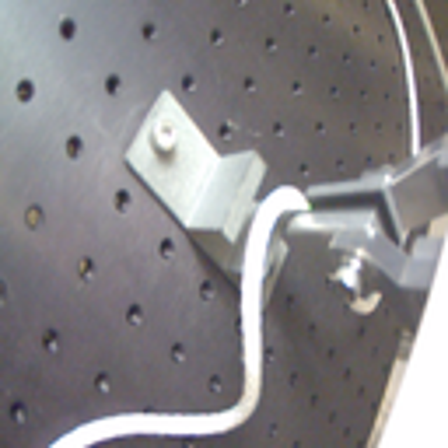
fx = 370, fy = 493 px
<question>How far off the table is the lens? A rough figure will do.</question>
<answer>approx. 0.13 m</answer>
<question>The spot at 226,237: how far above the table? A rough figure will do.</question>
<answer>approx. 0.03 m</answer>
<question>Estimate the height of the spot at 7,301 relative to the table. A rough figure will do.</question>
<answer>approx. 0.00 m</answer>
